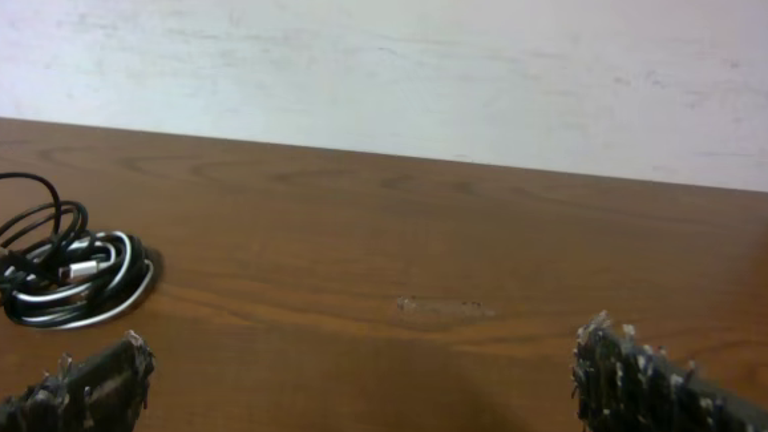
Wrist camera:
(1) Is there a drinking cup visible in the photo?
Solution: No, there is not.
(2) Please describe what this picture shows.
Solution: The picture shows a brown wood-grain surface against a pale wall, with a coiled bundle of black and light-coloured cables at the left and two dark, ragged gripper fingers at the bottom edge.
(3) What is the projected distance from the fingertips to the pale scuff at 441,307 along the approach direction, in cm? Leave out the unit.
Solution: 22.4
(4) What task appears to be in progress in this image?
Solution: No clear task; the gripper holds nothing visible.
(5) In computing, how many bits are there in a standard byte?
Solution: Eight bits.
(6) The pale scuff at 441,307, left of the hand or right of it?
Solution: right
